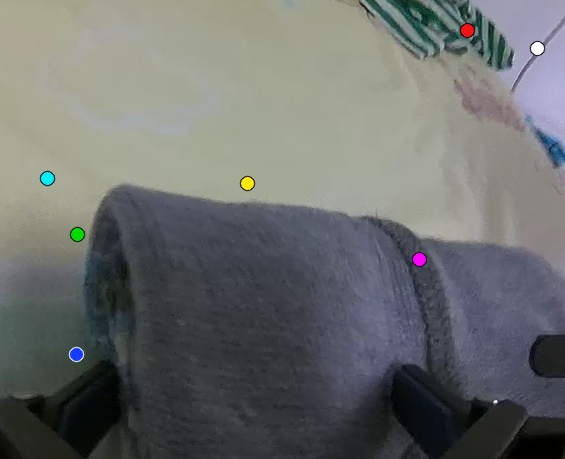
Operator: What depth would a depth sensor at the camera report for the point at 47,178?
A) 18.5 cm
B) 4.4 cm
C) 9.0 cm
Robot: A
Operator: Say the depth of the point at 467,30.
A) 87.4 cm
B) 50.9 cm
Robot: B
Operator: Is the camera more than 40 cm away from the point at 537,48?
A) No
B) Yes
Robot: B
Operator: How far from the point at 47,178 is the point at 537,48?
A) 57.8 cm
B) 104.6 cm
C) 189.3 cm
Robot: B
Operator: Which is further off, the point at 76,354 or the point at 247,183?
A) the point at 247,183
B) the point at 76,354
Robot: A
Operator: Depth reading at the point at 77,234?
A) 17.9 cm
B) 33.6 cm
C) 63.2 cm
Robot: A
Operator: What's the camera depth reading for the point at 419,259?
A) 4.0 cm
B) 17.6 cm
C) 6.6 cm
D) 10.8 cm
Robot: B
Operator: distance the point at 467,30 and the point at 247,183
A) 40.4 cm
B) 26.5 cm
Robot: A
